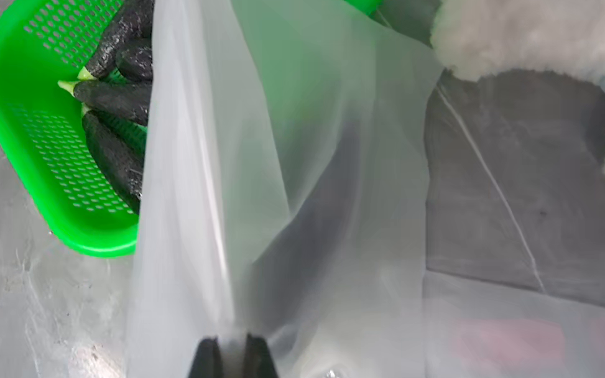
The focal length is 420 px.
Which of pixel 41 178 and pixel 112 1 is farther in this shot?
pixel 112 1

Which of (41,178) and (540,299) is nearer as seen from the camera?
(41,178)

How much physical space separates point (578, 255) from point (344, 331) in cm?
16.3

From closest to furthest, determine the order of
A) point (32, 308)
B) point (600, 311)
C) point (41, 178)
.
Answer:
point (41, 178) → point (600, 311) → point (32, 308)

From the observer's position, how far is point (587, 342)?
0.32 meters

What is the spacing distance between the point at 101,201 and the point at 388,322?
0.770 ft

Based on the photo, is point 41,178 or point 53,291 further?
point 53,291

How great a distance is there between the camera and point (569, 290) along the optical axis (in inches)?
12.96

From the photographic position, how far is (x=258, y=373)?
83mm

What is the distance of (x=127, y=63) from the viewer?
1.192 feet

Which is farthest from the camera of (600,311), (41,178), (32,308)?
(32,308)

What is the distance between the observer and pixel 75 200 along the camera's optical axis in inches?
11.73

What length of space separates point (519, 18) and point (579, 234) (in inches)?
5.71

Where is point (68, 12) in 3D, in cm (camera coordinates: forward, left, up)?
(35.5, 22.6, 16.0)

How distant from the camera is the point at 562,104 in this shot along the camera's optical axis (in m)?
0.36

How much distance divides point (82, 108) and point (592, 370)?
1.426 ft

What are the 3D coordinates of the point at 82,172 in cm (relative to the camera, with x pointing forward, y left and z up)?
(34.1, 19.4, 1.3)

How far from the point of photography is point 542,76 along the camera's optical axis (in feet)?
1.19

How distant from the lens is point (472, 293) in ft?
1.09

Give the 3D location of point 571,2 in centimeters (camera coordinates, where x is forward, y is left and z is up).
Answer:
(30.0, -17.2, 11.6)

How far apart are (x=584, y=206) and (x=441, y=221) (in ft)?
0.30

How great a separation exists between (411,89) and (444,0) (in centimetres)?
7.8

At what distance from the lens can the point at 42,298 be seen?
366mm
